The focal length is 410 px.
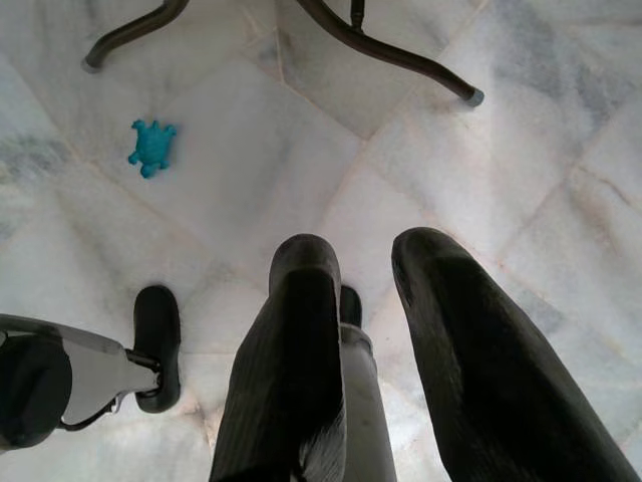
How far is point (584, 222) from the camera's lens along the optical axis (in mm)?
645

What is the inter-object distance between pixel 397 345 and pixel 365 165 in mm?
293

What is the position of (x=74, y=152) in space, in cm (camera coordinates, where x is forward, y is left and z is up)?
(67.4, 40.6, 14.4)

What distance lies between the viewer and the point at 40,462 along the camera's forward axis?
2.175 ft

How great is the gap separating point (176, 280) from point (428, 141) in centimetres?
46.5

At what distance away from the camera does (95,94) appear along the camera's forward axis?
2.216 ft

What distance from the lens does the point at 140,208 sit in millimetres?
665

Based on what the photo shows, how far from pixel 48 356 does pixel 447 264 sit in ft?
1.20

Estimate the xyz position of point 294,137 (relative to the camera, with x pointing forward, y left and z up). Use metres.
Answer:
(0.659, 0.040, 0.164)

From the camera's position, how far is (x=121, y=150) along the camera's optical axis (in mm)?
670

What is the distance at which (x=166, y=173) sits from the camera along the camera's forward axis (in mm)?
664

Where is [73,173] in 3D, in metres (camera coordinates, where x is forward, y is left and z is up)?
(0.673, 0.407, 0.108)

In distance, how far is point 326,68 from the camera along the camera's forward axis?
0.66 metres

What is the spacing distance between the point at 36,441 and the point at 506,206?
650 millimetres

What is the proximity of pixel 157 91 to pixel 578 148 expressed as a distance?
690 mm

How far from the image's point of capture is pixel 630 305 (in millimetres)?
640

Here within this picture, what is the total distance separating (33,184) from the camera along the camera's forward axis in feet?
2.22

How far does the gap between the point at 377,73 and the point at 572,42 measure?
320mm
